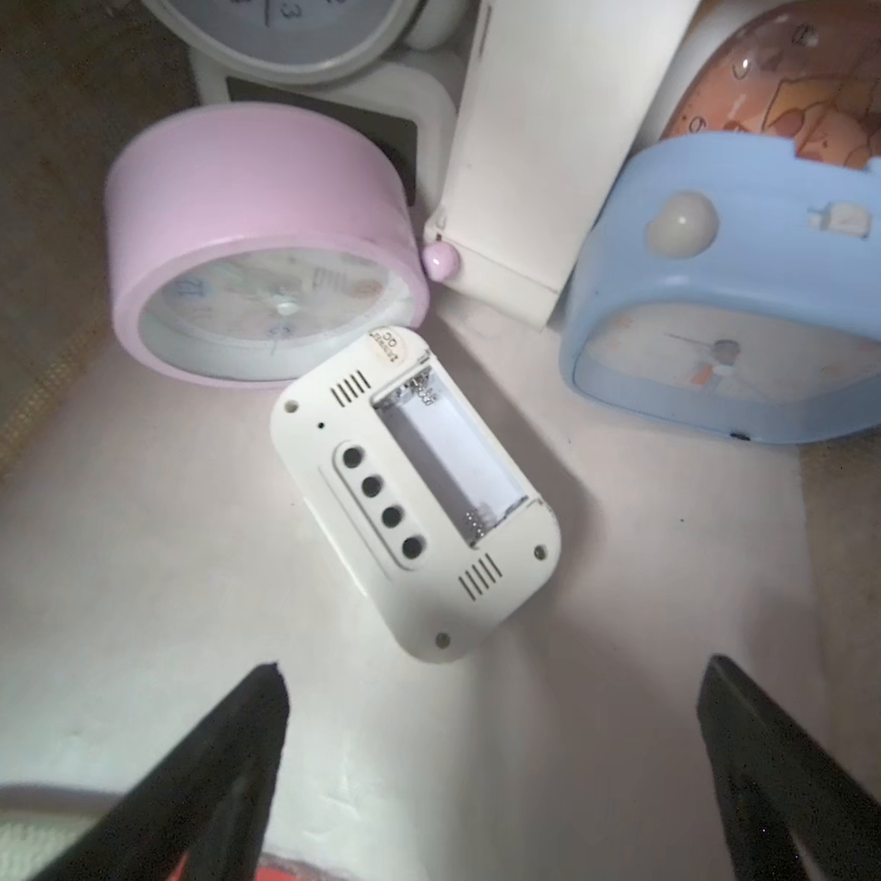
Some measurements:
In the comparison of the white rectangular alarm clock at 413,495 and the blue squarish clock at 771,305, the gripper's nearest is the white rectangular alarm clock.
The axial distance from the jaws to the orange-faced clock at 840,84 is 0.08 metres.
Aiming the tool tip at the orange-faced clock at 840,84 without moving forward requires 0.08 metres right and 0.10 metres up.
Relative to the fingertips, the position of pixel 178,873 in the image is lower.
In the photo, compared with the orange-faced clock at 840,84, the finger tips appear lower.
